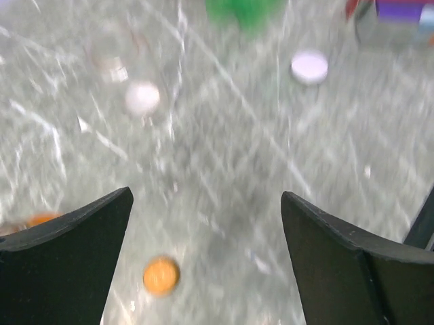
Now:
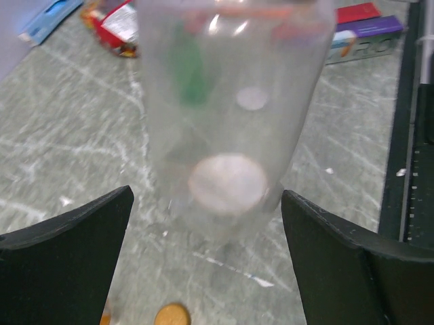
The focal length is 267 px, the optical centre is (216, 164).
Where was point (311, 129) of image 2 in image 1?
[363, 120]
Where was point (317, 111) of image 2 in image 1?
[376, 101]
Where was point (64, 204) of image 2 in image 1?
[82, 129]
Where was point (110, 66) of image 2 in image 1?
out of view
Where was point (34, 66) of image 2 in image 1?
out of view
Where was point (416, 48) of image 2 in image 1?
out of view
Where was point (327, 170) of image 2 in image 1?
[365, 169]
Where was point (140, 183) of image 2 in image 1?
[163, 130]
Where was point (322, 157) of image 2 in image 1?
[365, 154]
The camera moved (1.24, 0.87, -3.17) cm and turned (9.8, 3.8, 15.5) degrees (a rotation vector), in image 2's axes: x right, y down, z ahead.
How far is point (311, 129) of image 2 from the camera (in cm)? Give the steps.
In image 1: (363, 120)
Lens distortion: small
Corrected for the turn = (363, 120) rotated by (-9.8, -3.8, -15.5) degrees = (328, 133)
Disparity in x = 328 - 311 = 17 px
Pixels from centre = 328 - 216 = 112 px
Depth = (focal length * move right - pixels from centre * move ahead) / disparity = (267 * 1.24 - 112 * (-3.17)) / 17 = (331.08 - (-355.04)) / 17 = 686.12 / 17 = 40.4 cm
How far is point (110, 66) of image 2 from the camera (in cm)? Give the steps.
In image 1: out of view, so can't triangulate
Depth by eye ≈ 51.3 cm
